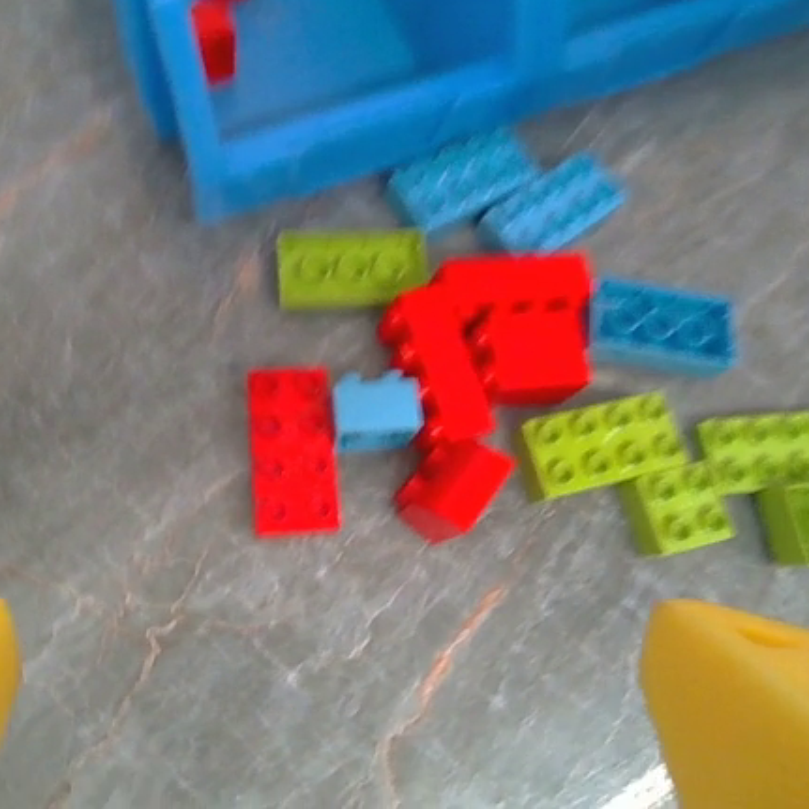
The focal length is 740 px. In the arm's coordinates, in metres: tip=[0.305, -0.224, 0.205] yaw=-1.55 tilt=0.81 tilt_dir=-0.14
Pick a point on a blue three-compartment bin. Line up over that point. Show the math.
Blue three-compartment bin: pixel (404, 30)
Going straight down, the gripper lands at: (251, 631)
Error right in the picture ≈ 0.071 m
Error up in the picture ≈ 0.284 m
Picture right, in the arm's axes = (cos(yaw), sin(yaw)) = (cos(-1.55), sin(-1.55)) = (0.021, -1.000)
Picture up, in the arm's axes = (-sin(yaw), cos(yaw)) = (1.000, 0.021)
Move = error right × picture right + error up × picture up = 0.071 × (0.021, -1.000) + 0.284 × (1.000, 0.021) = (0.285, -0.065) m
New position = tip + move = (0.305, -0.224) + (0.285, -0.065) = (0.590, -0.289) m
Length of the move = √(0.285² + (-0.065)²) = 0.292 m
Lined up before moving (within 0.02 m)? 0.292 ≥ 0.02, so no
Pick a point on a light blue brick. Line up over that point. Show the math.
Light blue brick: pixel (378, 413)
Going straight down, the gripper lands at: (251, 631)
Error right in the picture ≈ 0.045 m
Error up in the picture ≈ 0.077 m
Picture right, in the arm's axes = (cos(yaw), sin(yaw)) = (cos(-1.55), sin(-1.55)) = (0.021, -1.000)
Picture up, in the arm's axes = (-sin(yaw), cos(yaw)) = (1.000, 0.021)
Move = error right × picture right + error up × picture up = 0.045 × (0.021, -1.000) + 0.077 × (1.000, 0.021) = (0.078, -0.043) m
New position = tip + move = (0.305, -0.224) + (0.078, -0.043) = (0.383, -0.267) m
Length of the move = √(0.078² + (-0.043)²) = 0.089 m
Lined up before moving (within 0.02 m)? 0.089 ≥ 0.02, so no
